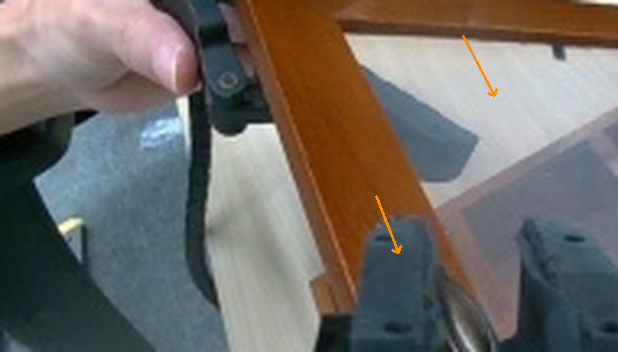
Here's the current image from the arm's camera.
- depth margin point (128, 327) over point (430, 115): 374mm
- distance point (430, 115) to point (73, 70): 156mm
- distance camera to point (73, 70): 286mm
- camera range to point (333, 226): 142mm
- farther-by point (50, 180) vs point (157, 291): 428mm
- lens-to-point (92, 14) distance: 252mm
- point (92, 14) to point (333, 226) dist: 147mm
